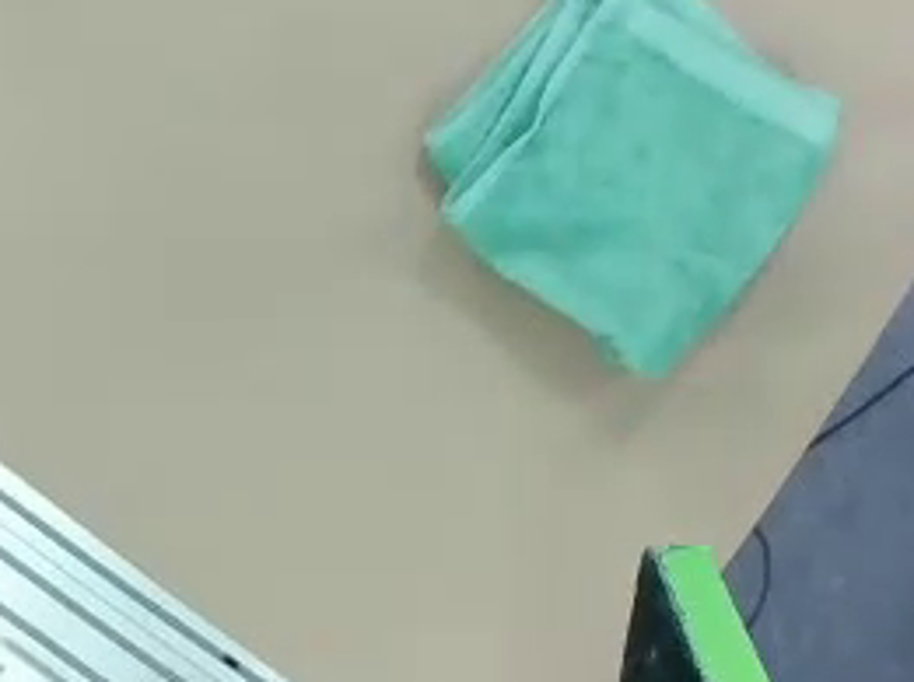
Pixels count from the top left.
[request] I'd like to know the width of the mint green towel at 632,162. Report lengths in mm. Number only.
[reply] 175
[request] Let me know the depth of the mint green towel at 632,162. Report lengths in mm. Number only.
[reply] 641
